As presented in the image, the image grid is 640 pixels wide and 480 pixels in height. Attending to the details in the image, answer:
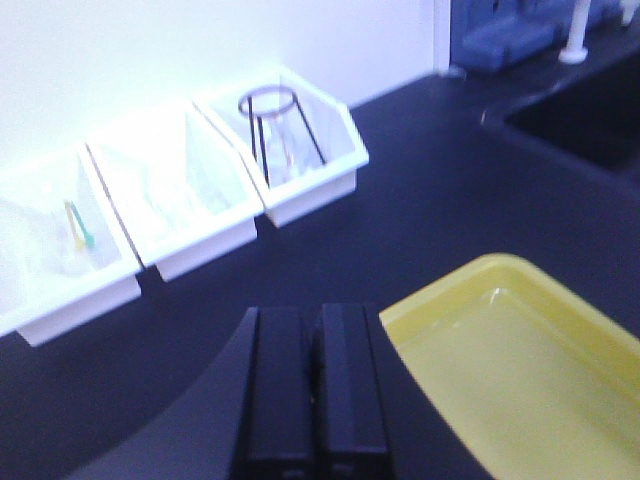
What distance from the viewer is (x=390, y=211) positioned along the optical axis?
0.657 metres

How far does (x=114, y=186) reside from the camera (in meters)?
0.597

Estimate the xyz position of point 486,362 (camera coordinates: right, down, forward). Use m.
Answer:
(0.166, 0.135, 0.463)

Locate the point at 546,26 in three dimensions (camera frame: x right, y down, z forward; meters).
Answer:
(0.433, -0.349, 0.903)

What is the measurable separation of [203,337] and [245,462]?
1.614 ft

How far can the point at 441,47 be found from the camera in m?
0.924

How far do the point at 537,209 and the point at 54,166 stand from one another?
25.11 inches

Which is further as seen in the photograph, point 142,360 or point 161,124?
point 161,124

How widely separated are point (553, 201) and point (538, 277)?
174 millimetres

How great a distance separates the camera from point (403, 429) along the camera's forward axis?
7.6cm

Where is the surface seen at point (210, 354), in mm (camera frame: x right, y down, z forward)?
(-103, 144, 524)

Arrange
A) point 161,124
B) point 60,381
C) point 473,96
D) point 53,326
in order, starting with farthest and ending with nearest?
point 473,96, point 161,124, point 53,326, point 60,381

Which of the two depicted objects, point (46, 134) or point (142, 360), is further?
point (46, 134)

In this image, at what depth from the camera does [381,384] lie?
8.8cm

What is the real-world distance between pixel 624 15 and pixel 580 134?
0.306m

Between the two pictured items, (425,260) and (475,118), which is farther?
(475,118)

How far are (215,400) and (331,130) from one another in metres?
0.631

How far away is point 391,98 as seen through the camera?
0.893 meters

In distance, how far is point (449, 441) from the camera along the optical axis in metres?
0.074

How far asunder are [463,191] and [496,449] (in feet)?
1.144

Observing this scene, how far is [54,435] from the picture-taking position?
0.481m

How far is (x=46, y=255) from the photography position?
2.212ft

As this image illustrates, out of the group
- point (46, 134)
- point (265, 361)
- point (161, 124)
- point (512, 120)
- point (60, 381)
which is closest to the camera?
point (265, 361)
